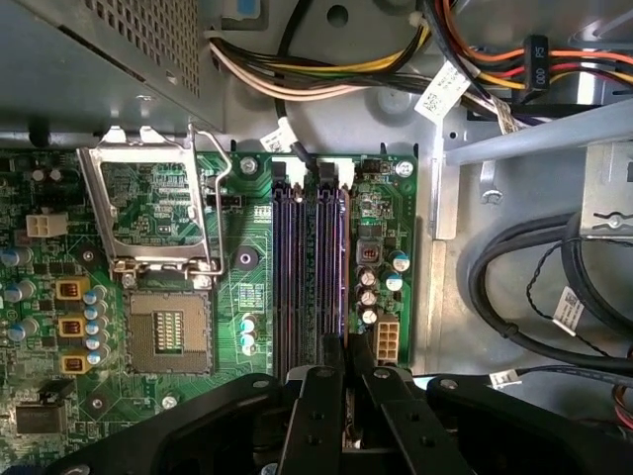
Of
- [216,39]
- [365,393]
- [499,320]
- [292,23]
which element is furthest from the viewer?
[499,320]

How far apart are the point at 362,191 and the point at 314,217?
0.084ft

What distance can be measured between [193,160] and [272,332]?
86mm

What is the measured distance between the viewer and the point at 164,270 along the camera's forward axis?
0.182m

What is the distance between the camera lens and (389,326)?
17.9 cm

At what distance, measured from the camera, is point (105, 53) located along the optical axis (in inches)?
3.12

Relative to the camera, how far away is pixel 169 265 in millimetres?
179

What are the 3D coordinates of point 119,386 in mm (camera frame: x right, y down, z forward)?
(-99, 72, 193)

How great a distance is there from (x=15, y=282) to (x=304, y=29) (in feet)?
0.595

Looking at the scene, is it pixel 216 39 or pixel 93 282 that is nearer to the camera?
pixel 216 39

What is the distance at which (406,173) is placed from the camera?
18.1cm

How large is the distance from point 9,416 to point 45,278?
74 millimetres

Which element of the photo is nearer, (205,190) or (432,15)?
(432,15)

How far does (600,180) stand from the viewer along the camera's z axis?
14.1cm

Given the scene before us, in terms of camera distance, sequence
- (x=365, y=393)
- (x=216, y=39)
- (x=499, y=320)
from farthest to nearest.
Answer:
(x=499, y=320) → (x=216, y=39) → (x=365, y=393)

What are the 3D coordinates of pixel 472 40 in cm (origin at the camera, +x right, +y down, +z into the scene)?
(6.3, -8.2, 15.8)

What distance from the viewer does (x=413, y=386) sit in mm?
114

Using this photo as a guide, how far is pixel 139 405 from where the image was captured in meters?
0.194

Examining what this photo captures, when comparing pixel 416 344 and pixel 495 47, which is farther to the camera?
pixel 416 344

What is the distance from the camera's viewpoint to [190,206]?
0.182 metres

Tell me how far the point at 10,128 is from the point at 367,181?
0.167m

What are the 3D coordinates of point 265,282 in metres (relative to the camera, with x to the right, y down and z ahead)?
(-0.025, 0.019, 0.187)
